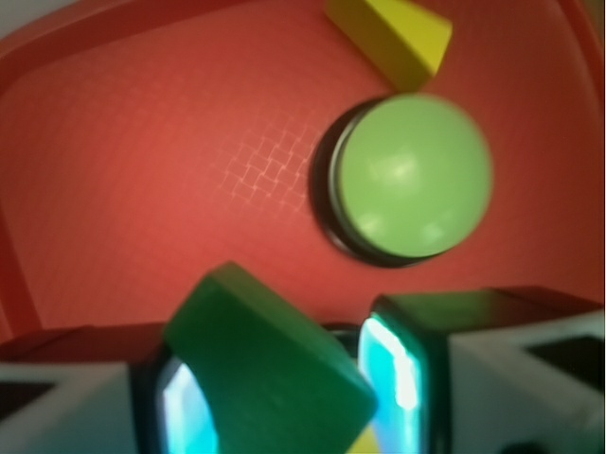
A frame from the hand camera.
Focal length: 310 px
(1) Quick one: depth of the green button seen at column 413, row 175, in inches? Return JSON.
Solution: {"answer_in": 5.0}
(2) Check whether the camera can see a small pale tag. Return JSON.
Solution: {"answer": false}
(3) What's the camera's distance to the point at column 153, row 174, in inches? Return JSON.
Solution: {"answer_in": 6.1}
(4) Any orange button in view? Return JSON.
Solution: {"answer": false}
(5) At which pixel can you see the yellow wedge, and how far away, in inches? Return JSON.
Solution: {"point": [394, 37], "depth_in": 5.2}
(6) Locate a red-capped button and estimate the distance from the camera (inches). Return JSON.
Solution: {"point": null, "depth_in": null}
